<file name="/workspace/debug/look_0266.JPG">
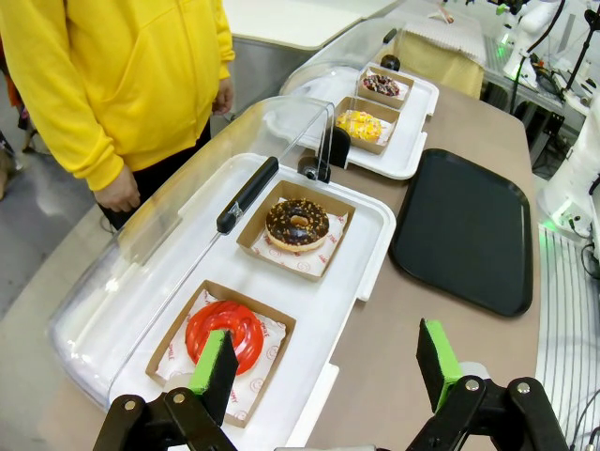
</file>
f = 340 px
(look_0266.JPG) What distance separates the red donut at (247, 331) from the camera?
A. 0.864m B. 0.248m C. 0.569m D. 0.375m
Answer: D
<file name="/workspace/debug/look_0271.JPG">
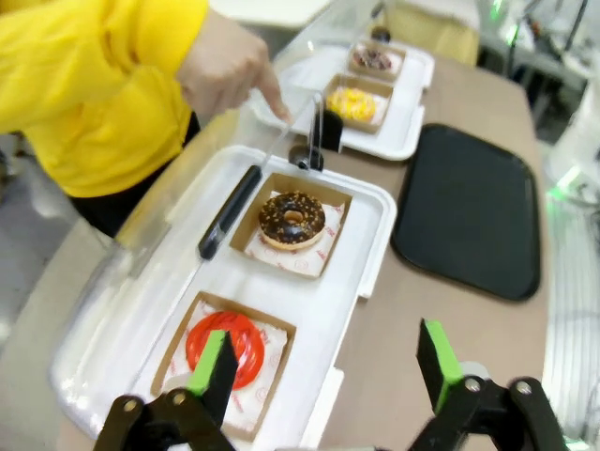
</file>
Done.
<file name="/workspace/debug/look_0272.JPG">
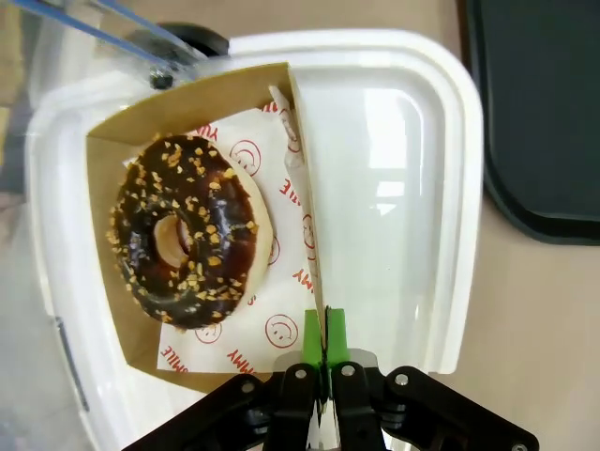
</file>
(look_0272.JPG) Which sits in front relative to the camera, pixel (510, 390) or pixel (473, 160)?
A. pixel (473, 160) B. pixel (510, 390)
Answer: A
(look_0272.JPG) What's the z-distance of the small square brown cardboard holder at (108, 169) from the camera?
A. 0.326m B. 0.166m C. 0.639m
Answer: B
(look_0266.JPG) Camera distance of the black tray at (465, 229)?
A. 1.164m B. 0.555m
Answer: B
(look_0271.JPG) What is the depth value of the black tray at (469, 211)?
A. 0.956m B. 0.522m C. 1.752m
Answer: B
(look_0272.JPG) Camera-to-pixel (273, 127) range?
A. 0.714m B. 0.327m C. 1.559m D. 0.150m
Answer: D
